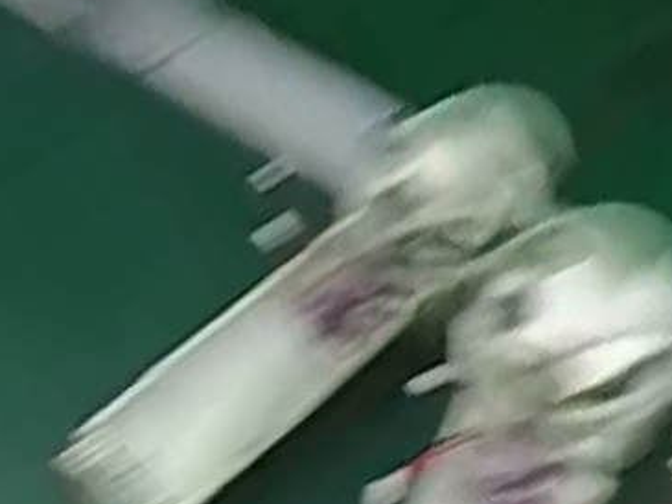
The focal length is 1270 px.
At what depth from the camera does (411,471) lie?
342 millimetres

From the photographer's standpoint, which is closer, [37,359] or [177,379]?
[177,379]

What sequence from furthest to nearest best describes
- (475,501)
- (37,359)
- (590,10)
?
(590,10), (37,359), (475,501)

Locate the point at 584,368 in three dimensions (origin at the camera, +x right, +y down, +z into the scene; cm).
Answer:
(7.1, 3.3, 35.8)

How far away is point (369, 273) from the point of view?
0.401 metres

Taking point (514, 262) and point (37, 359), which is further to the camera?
point (37, 359)

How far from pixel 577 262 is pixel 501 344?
33mm

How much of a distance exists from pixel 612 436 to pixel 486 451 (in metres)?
0.041

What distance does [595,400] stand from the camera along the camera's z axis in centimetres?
36.0

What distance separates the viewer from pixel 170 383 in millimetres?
378

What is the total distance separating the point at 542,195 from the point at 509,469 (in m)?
0.096

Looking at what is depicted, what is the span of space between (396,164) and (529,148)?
42 millimetres

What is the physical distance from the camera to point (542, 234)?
0.382 m

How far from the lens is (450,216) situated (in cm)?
40.0

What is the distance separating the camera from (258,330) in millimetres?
391

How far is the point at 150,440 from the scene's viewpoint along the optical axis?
1.199ft

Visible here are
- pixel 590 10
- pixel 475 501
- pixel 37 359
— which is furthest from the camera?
pixel 590 10

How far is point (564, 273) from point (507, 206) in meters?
0.033

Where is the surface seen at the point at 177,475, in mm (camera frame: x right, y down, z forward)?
(-45, 64, 362)

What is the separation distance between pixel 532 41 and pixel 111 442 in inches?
27.77

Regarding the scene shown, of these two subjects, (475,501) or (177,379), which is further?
(177,379)

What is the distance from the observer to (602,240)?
37.2 cm

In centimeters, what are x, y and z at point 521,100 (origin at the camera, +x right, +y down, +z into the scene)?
(6.0, -4.9, 40.8)
